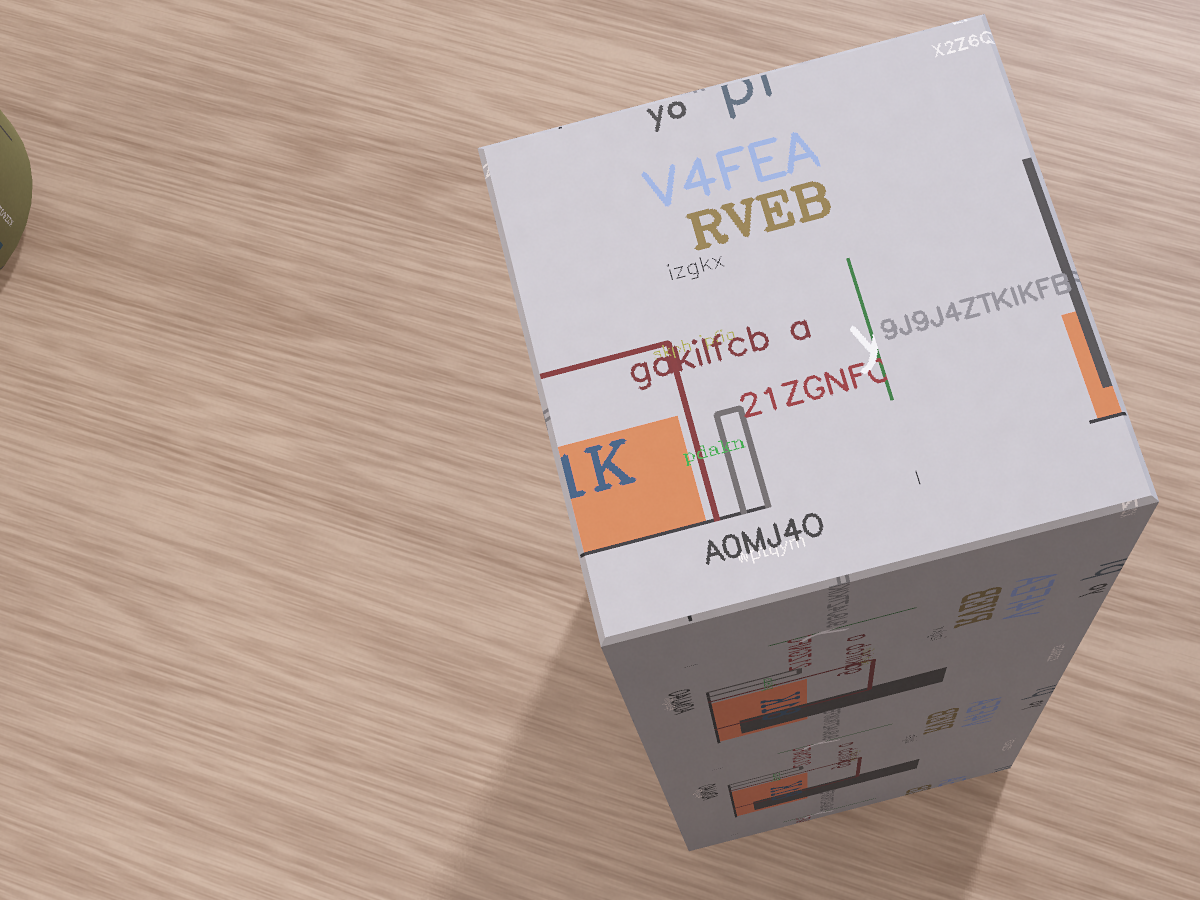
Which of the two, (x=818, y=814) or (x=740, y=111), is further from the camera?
(x=818, y=814)

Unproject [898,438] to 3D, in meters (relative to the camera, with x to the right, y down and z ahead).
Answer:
(0.036, -0.001, 0.241)

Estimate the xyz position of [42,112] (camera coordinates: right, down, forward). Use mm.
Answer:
(-137, -83, 486)

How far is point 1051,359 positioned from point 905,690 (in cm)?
8.1

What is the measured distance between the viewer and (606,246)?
0.831ft

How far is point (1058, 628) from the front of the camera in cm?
29.1

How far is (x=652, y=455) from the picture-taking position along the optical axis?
24.3 cm

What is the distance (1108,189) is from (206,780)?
24.1 centimetres

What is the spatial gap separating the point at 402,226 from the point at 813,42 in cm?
10.7

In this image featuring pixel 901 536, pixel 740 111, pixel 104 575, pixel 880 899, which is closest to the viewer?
pixel 901 536

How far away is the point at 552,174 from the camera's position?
257mm

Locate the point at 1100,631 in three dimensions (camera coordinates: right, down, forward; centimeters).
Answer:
(10.6, 3.8, 41.8)

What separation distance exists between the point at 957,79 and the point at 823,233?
28mm

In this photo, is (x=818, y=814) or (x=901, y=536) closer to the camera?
(x=901, y=536)

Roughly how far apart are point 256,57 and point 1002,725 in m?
0.249

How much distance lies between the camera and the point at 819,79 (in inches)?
10.15

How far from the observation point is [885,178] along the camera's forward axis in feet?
0.828

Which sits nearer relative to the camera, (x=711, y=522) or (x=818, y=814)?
(x=711, y=522)

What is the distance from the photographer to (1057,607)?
0.277 metres

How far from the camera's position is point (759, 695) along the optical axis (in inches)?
11.19

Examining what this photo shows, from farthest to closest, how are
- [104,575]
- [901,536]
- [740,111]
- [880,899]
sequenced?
[104,575], [880,899], [740,111], [901,536]

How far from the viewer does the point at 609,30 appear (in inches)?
18.79
